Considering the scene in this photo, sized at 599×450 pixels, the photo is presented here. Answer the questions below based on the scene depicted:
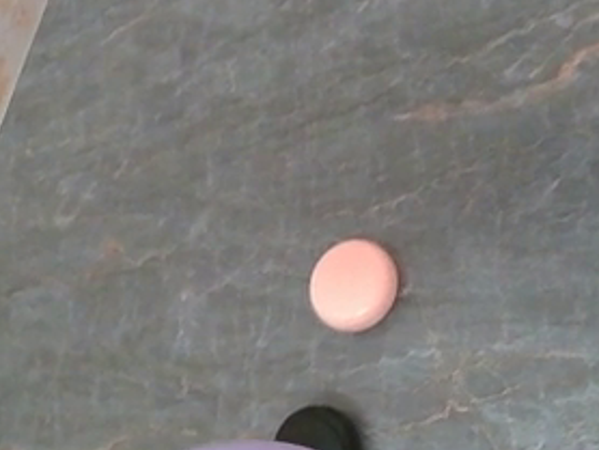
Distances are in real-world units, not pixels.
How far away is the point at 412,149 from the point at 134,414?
0.234 meters

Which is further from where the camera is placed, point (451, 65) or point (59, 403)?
point (59, 403)

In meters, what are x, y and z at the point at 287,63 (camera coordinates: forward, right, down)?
(0.541, -0.007, -0.100)

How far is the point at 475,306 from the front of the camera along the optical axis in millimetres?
416

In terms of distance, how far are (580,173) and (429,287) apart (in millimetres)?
94

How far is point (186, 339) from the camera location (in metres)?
0.514

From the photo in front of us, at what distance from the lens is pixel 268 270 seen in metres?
0.496

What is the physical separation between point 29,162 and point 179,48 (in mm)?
155

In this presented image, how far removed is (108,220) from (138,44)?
0.442ft

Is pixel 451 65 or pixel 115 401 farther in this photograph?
pixel 115 401

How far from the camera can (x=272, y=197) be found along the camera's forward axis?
0.513 m

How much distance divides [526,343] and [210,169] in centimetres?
24.4

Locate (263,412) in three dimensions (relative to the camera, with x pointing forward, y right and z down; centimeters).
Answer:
(46.5, -2.0, 10.5)

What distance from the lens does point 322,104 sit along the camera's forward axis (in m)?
0.514

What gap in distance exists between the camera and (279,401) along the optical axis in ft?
1.516

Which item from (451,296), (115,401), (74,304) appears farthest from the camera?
(74,304)

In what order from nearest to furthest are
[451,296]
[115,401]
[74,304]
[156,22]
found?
[451,296]
[115,401]
[74,304]
[156,22]

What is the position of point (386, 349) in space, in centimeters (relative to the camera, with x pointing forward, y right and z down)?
(43.5, 4.6, 6.5)

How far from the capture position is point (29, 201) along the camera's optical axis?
64.4cm

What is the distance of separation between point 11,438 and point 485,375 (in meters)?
0.344

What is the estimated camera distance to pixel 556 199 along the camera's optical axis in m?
0.412

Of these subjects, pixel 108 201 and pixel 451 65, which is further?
pixel 108 201

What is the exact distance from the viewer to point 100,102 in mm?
634
